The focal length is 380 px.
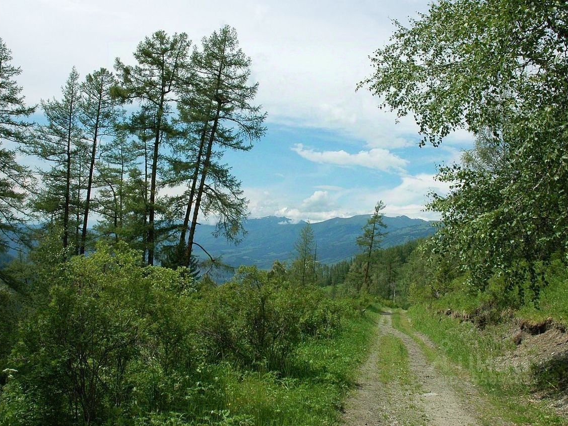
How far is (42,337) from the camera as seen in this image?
5.49 metres

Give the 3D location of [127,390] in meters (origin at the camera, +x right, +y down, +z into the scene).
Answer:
(-2.63, 2.97, 6.41)

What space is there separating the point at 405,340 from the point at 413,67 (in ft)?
49.2

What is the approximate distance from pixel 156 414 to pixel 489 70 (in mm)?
8049

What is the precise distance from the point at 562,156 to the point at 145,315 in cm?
712

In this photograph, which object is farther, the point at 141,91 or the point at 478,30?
the point at 141,91

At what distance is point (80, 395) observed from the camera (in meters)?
5.80

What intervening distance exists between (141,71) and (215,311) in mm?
14219

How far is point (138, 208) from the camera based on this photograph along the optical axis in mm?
18784

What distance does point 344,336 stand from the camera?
17142 millimetres

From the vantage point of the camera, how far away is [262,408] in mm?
6662

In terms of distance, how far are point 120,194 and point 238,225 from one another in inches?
320

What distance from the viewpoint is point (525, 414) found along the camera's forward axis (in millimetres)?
7118

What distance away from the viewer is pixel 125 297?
6.50 metres

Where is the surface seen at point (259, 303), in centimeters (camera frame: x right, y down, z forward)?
(-62, 227, 962)

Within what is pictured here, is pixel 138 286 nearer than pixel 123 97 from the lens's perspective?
Yes

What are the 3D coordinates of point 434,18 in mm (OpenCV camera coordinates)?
(3421, -4420, 8733)

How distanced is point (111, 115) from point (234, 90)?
28.9ft

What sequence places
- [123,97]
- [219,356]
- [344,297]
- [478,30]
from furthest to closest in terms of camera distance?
1. [344,297]
2. [123,97]
3. [219,356]
4. [478,30]

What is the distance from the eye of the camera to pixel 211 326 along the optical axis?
9.34m

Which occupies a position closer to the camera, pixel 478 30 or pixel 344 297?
pixel 478 30

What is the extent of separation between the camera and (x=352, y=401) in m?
8.34

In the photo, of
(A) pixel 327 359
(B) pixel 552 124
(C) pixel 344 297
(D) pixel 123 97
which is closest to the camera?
(B) pixel 552 124
